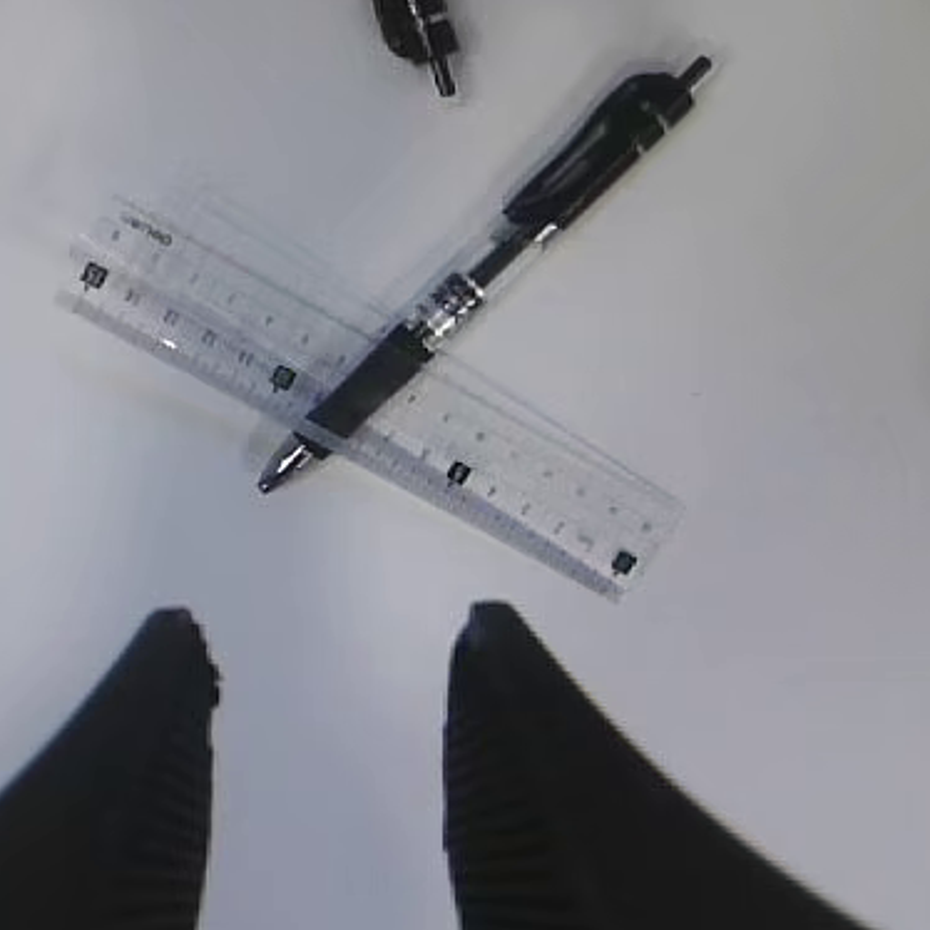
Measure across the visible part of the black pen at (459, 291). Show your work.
Physical span: about 13.8 cm
Endpoints: (261, 490), (676, 75)
Span in the image = sqrt((676 - 261)^2 + (490 - 75)^2) = 587 px
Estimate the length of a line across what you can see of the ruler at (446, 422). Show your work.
Physical span: about 16.2 cm
Endpoints: (90, 230), (665, 540)
Span in the image = sqrt((665 - 90)^2 + (540 - 230)^2) = 653 px
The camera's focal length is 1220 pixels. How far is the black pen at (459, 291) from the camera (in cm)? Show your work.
Distance from the camera = focal length * physical span / span in the image = 1220 * 13.8 / 587 = 28.7 cm
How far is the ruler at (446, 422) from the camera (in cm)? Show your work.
Distance from the camera = focal length * physical span / span in the image = 1220 * 16.2 / 653 = 30.3 cm
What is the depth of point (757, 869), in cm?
7.5
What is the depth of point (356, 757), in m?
0.32
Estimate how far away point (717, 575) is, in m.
0.31
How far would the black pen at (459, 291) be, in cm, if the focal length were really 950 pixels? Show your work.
Distance from the camera = focal length * physical span / span in the image = 950 * 13.8 / 587 = 22.3 cm
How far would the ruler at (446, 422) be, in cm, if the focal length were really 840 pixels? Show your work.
Distance from the camera = focal length * physical span / span in the image = 840 * 16.2 / 653 = 20.8 cm
